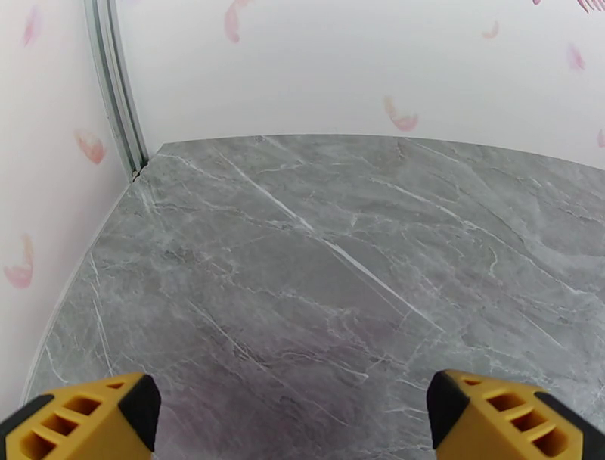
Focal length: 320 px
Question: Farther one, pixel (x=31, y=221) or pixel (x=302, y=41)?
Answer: Pixel (x=302, y=41).

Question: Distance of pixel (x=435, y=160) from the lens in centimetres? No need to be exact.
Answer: 38 cm.

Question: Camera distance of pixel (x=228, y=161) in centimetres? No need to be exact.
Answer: 39 cm.

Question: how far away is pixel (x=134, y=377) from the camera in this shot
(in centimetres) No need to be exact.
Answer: 8 cm.

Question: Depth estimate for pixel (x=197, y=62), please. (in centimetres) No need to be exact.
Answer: 36 cm.

